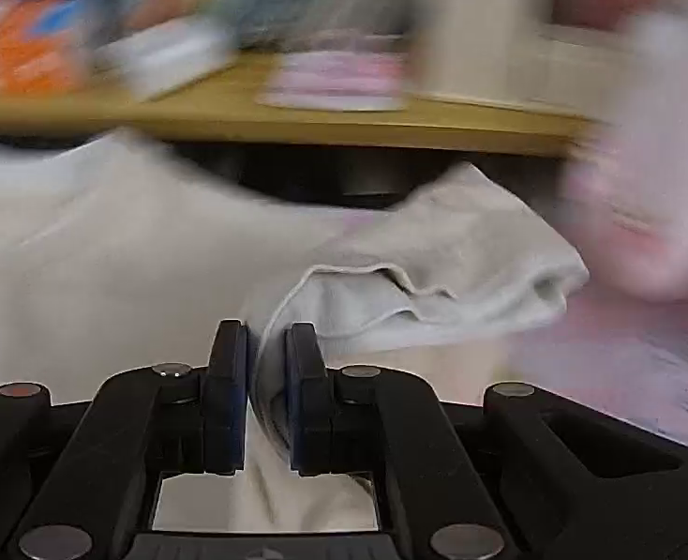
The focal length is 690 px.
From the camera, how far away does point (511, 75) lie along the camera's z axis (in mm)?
346

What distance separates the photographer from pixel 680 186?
0.853 feet

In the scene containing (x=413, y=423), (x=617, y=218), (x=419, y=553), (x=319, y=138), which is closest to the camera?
(x=419, y=553)

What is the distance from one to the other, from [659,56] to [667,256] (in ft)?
0.277

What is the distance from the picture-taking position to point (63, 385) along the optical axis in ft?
0.912

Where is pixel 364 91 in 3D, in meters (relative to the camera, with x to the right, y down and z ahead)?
(0.012, -0.102, 0.370)

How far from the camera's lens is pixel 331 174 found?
380 mm

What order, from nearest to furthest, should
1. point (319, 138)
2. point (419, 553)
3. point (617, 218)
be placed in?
1. point (419, 553)
2. point (617, 218)
3. point (319, 138)

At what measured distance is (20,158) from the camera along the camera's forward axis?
371mm

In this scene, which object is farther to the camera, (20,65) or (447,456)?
(20,65)

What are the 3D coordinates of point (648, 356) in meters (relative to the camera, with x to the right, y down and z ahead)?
(0.136, 0.038, 0.290)

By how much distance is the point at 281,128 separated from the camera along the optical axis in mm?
359

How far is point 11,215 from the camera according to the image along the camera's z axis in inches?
13.72

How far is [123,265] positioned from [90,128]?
97 millimetres

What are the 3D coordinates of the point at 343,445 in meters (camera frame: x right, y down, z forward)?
(0.000, 0.023, 0.096)

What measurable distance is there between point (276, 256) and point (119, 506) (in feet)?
0.891

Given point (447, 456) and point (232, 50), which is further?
point (232, 50)

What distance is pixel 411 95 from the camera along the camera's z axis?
36.8 cm

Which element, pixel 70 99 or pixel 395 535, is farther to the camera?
pixel 70 99

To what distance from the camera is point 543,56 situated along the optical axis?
0.340 m

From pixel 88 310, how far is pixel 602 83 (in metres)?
0.282

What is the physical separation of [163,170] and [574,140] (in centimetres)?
21.3
